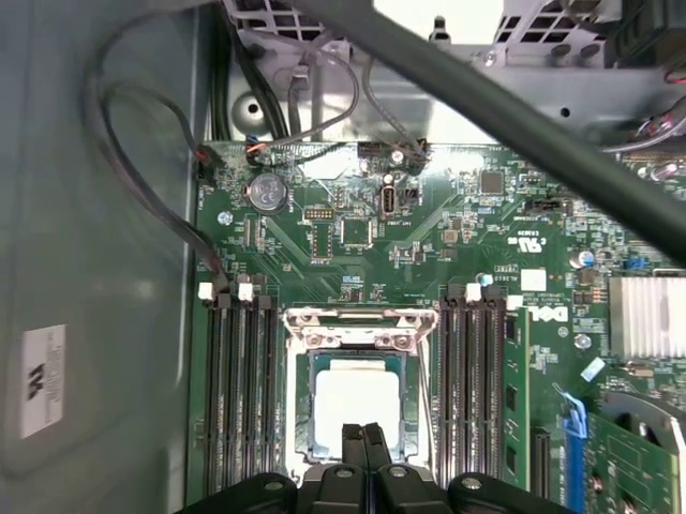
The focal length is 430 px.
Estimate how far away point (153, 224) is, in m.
0.190
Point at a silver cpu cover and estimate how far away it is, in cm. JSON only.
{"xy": [358, 317], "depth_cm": 22.5}
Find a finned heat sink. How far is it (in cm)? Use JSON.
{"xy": [647, 317], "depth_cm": 21.3}
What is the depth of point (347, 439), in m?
0.134
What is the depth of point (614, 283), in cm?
21.9
